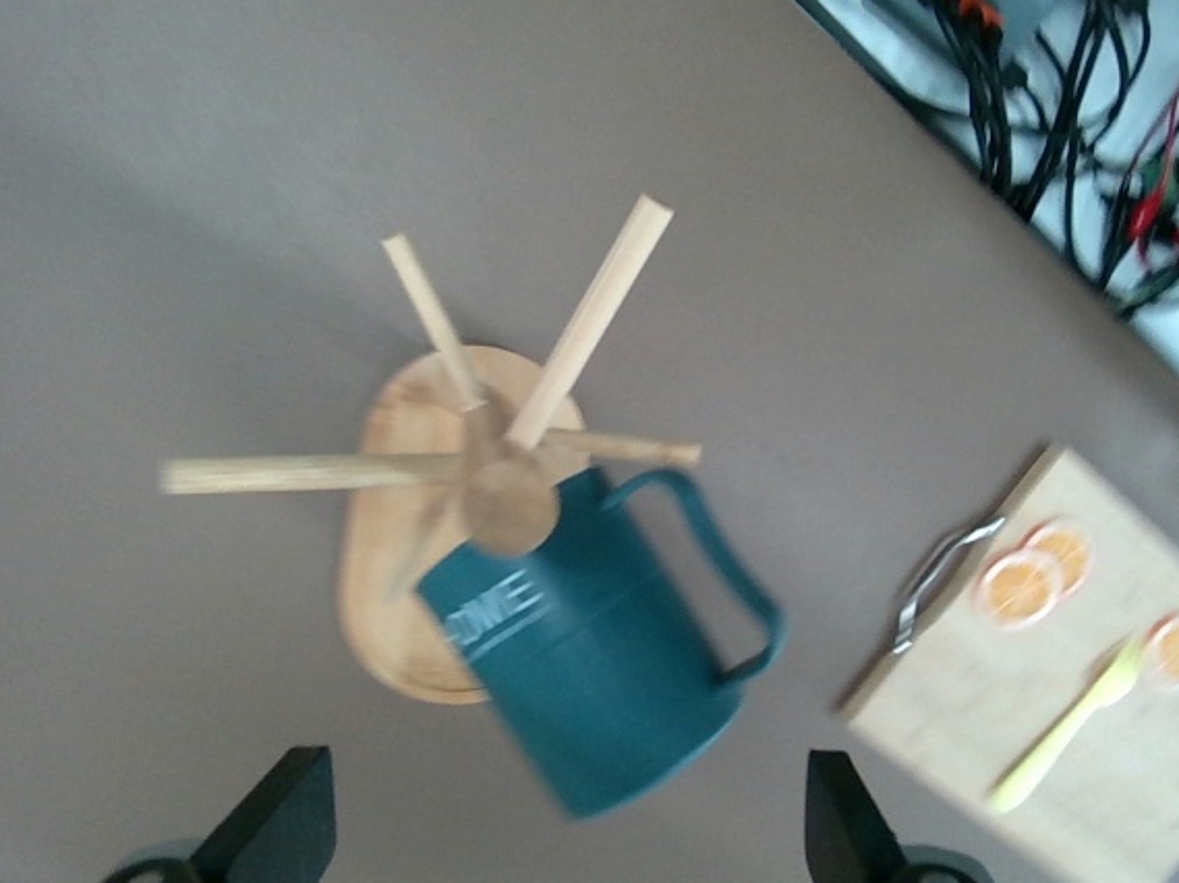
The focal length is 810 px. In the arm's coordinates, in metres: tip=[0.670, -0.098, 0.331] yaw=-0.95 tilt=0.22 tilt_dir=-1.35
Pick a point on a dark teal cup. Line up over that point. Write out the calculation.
Dark teal cup: at (587, 649)
Spot straight below the gripper: (528, 647)
Offset right in the picture ≈ 0.017 m
Offset up in the picture ≈ 0.000 m
Picture right, in the arm's axes = (cos(yaw), sin(yaw)) = (cos(-0.95), sin(-0.95)) = (0.582, -0.813)
Picture up, in the arm's axes = (-sin(yaw), cos(yaw)) = (0.813, 0.582)
Move = offset right · picture right + offset up · picture up = 0.017 · (0.582, -0.813) + 0.000 · (0.813, 0.582) = (0.010, -0.014) m
Target = tip + move = (0.670, -0.098) + (0.010, -0.014) = (0.680, -0.112) m
Distance to move = √(0.010² + (-0.014)²) = 0.017 m
Lined up to begin with (within 0.02 m)? 0.017 < 0.02, so yes
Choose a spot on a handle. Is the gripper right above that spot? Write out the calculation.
Handle: at (680, 486)
Spot straight below the gripper: (528, 647)
Offset right in the picture ≈ 0.055 m
Offset up in the picture ≈ 0.046 m
Picture right, in the arm's axes = (cos(yaw), sin(yaw)) = (cos(-0.95), sin(-0.95)) = (0.582, -0.813)
Picture up, in the arm's axes = (-sin(yaw), cos(yaw)) = (0.813, 0.582)
Move = offset right · picture right + offset up · picture up = 0.055 · (0.582, -0.813) + 0.046 · (0.813, 0.582) = (0.069, -0.018) m
Target = tip + move = (0.670, -0.098) + (0.069, -0.018) = (0.739, -0.116) m
Distance to move = √(0.069² + (-0.018)²) = 0.071 m
Lined up (within 0.02 m)? 0.071 ≥ 0.02, so no
